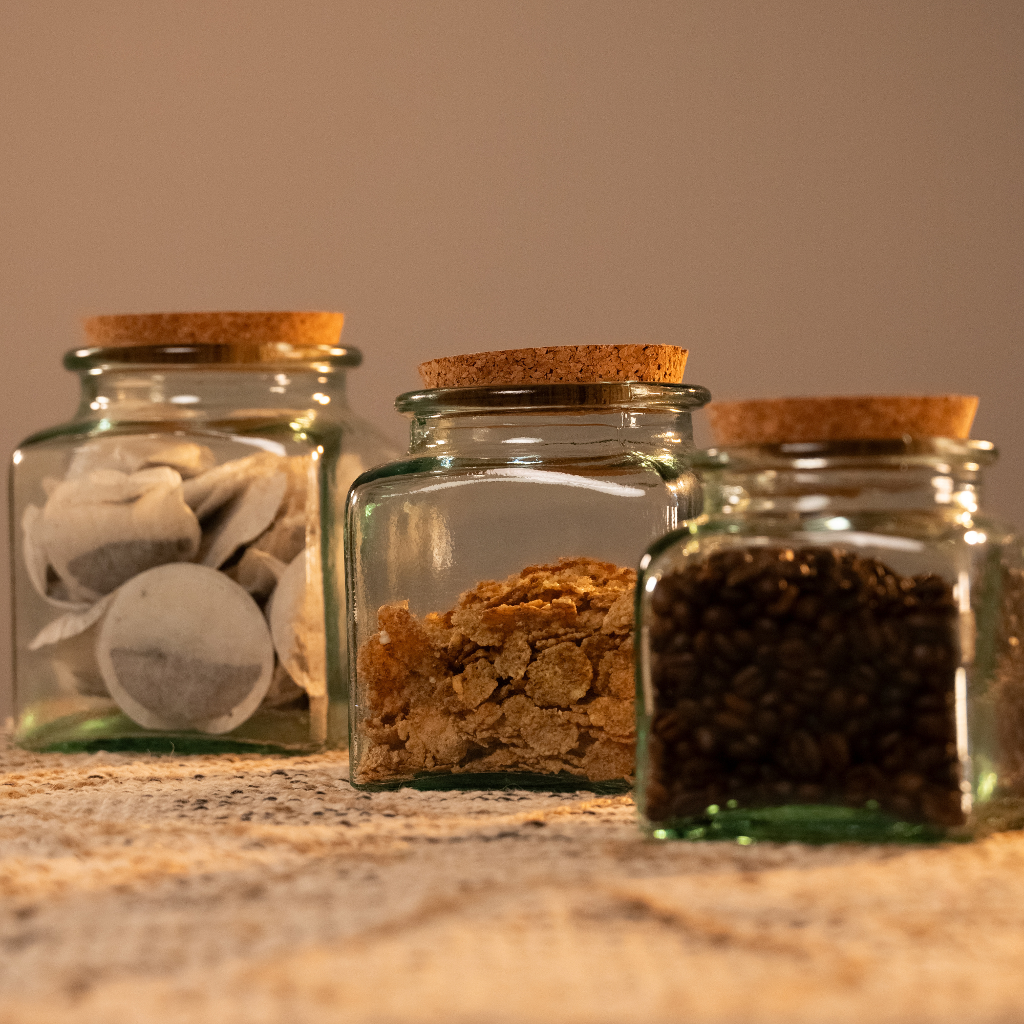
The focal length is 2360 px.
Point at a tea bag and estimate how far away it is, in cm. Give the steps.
Location: (184, 650)
Edges: (108, 609), (264, 693)
Apparent size = √((264 − 108)² + (693 − 609)²) = 177 px
True size ≈ 5.6 cm
Depth = focal length × true size / apparent size = 2360 × 5.6 / 177 = 74.7 cm
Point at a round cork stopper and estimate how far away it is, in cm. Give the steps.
Location: (558, 365)
Edges: (421, 371), (685, 359)
Apparent size = √((685 − 421)² + (371 − 359)²) = 264 px
True size ≈ 7.8 cm
Depth = focal length × true size / apparent size = 2360 × 7.8 / 264 = 69.7 cm
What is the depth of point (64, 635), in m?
0.771
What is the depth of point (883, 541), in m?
0.599
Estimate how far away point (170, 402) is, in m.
0.786
